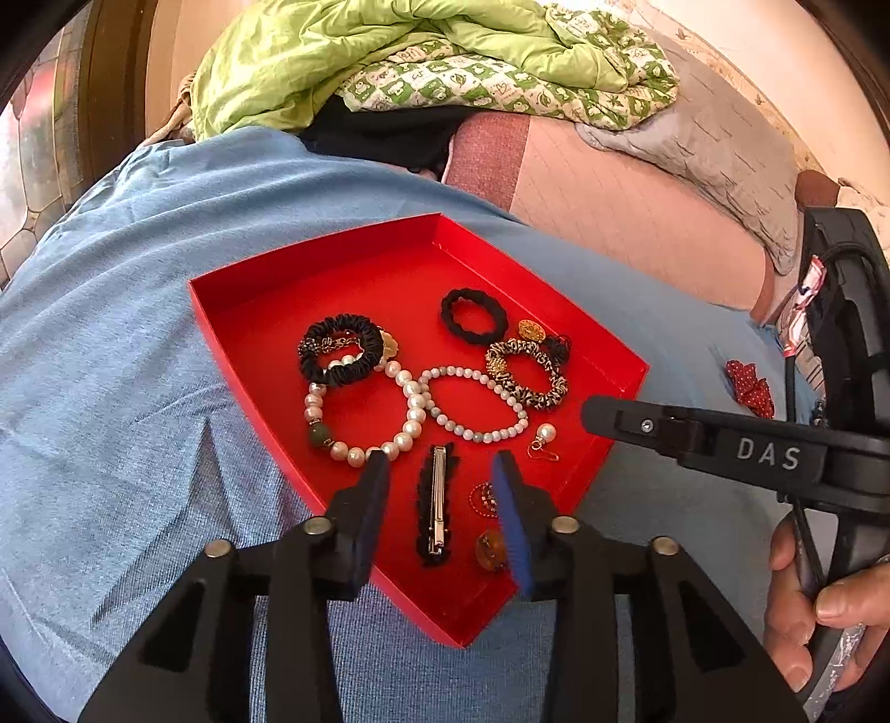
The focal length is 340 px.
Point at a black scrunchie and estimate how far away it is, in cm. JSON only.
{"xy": [471, 295], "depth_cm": 26.8}
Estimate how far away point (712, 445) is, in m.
0.076
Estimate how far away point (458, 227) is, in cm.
29.9
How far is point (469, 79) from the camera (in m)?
0.356
